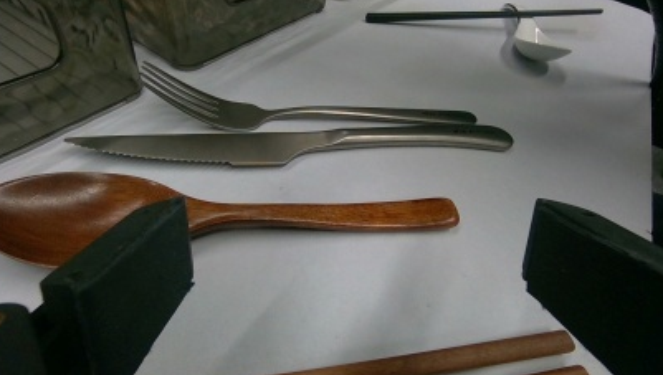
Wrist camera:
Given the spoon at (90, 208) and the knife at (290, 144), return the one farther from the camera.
knife
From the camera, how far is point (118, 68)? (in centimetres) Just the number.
17.0
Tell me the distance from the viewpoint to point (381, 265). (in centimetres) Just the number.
14.7
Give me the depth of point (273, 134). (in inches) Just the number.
7.2
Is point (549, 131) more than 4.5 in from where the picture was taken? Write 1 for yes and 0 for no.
1
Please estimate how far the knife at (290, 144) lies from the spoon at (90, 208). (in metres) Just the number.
0.090
